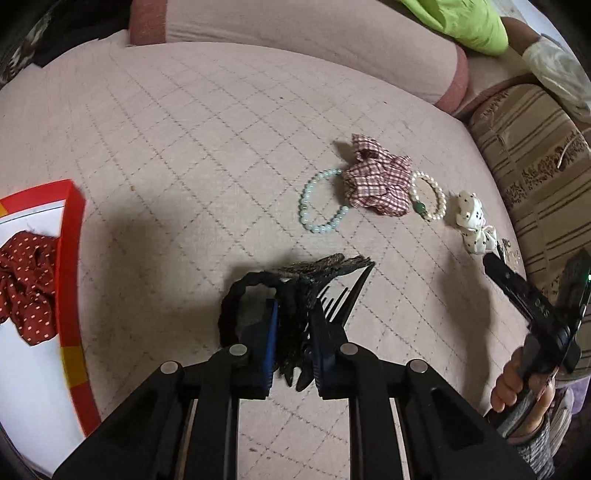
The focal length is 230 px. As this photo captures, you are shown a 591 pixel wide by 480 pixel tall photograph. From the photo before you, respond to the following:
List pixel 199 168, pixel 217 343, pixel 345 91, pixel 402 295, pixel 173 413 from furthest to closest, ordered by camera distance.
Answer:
pixel 345 91, pixel 402 295, pixel 199 168, pixel 217 343, pixel 173 413

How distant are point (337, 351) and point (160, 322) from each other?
0.376ft

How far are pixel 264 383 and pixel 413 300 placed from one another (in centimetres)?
17.9

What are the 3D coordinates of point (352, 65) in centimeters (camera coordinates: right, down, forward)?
(11.6, -36.3, 33.7)

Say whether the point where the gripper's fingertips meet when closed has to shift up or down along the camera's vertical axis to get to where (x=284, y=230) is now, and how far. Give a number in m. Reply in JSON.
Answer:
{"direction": "up", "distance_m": 0.047}

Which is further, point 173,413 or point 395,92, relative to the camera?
point 395,92

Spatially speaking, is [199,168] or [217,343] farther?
[199,168]

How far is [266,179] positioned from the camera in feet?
0.596

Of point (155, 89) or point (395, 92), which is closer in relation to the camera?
point (155, 89)

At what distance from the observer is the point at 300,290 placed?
11.9 centimetres

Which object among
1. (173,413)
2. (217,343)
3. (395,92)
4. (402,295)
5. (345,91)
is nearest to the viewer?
(173,413)

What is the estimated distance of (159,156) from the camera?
6.13 inches

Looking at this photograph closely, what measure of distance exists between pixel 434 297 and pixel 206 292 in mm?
215

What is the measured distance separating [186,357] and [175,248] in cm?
7.4

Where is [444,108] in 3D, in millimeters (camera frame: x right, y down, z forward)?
(400, -370, 423)

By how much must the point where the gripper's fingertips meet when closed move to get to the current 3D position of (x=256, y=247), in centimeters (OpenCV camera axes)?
(-2.7, -3.5, 3.1)

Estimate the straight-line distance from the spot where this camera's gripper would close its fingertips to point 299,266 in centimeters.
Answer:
3.5

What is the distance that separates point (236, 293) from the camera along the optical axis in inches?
5.61

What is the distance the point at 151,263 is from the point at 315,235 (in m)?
0.126

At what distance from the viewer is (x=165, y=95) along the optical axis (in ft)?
0.581

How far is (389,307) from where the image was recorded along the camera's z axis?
0.596ft

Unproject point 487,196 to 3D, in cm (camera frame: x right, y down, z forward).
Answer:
(39.2, -10.2, 32.9)

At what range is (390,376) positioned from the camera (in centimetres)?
6.4

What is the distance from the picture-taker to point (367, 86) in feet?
1.007

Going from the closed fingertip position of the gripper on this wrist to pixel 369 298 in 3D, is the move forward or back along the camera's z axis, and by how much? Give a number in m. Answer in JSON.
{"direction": "forward", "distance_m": 0.048}

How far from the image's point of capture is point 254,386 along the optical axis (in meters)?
0.061

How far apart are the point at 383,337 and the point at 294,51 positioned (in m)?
0.460
